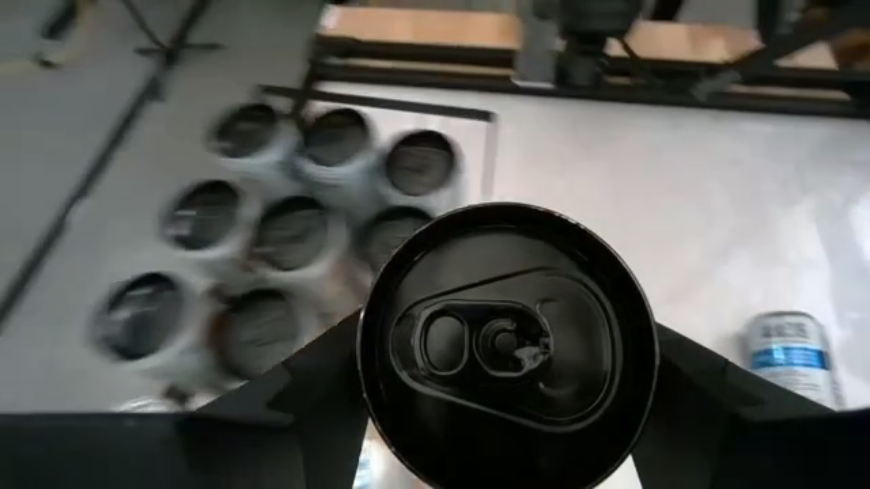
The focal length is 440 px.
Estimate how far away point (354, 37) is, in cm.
65.9
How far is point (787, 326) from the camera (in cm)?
37.1
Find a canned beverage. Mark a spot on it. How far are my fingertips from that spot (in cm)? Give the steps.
Where the fingertips would meet: at (479, 325), depth ~ 11.0 cm
Canned beverage: at (418, 178), depth ~ 28.8 cm
Ahead = object depth - fingertip depth = 28.8 - 11.0 = 17.8 cm
Right of the fingertips ~ -2.4 cm
Down from the fingertips ~ -6.5 cm
Distance = sqrt(ahead**2 + right**2 + down**2) = sqrt(17.8**2 + (-2.4)**2 + (-6.5)**2) = 19.1 cm
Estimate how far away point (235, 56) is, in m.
1.959
